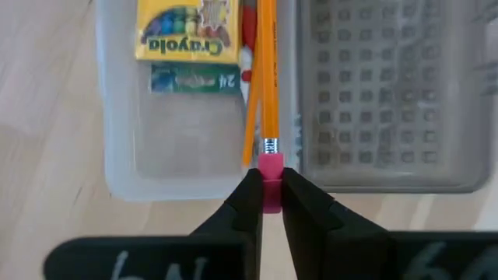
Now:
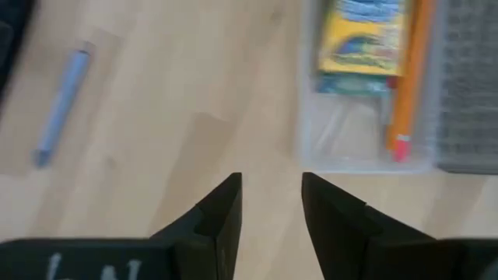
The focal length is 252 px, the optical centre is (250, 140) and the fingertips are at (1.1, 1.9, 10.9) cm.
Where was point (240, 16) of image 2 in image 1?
out of view
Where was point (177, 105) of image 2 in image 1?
out of view
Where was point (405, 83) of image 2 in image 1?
[257, 75]
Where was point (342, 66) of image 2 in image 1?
[163, 54]
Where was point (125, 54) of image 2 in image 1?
out of view
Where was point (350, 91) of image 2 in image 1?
[194, 88]
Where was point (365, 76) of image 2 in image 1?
[203, 66]
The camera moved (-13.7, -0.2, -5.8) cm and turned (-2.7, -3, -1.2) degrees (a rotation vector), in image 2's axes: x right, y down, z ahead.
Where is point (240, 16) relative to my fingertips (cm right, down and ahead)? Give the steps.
Same point in image 1: out of view, so can't triangulate
Depth ≈ 25.9 cm
Right of the camera = (x - centre x) · depth / focal length = (240 - 250) · 25.9 / 252 = -1.0 cm
Down from the camera = (y - centre y) · depth / focal length = (16 - 140) · 25.9 / 252 = -12.7 cm
From the fingertips = (right, down, depth) - fingertips = (-1.0, -12.7, 25.9) - (1.1, 1.9, 10.9) = (-2.1, -14.6, 15.0) cm
Between the fingers? no
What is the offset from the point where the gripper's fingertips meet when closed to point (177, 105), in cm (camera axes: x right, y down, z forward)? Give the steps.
Same point in image 1: out of view, so can't triangulate
Depth ≈ 26.5 cm
Right of the camera = (x - centre x) · depth / focal length = (177 - 250) · 26.5 / 252 = -7.7 cm
Down from the camera = (y - centre y) · depth / focal length = (105 - 140) · 26.5 / 252 = -3.7 cm
From the fingertips = (right, down, depth) - fingertips = (-7.7, -3.7, 26.5) - (1.1, 1.9, 10.9) = (-8.8, -5.6, 15.6) cm
Between the fingers? no
